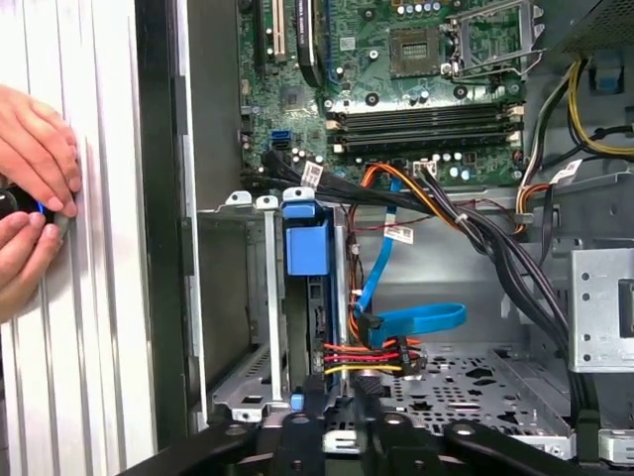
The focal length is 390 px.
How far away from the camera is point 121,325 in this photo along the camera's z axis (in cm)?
40.9

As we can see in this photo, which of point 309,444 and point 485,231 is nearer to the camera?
point 309,444

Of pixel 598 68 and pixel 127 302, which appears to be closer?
pixel 598 68

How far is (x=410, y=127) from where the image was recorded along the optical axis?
0.34 meters

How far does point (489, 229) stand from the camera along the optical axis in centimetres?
27.5

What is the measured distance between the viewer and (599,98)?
1.079 ft

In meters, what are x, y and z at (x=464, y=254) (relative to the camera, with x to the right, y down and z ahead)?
(0.136, 0.011, 0.357)

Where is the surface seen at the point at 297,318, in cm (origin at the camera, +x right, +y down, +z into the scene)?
(-1.0, 4.3, 22.3)

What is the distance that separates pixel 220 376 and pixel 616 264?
24.7 centimetres

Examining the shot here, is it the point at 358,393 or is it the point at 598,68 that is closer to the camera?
the point at 358,393

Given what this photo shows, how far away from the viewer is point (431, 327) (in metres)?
0.19

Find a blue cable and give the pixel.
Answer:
(411,319)

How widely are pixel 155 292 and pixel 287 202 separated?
0.09 meters

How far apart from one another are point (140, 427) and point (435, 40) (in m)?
0.47

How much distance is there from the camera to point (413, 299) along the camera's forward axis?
364 millimetres

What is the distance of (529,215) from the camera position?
30.0cm

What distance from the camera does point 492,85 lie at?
13.05 inches

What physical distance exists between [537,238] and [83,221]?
431mm
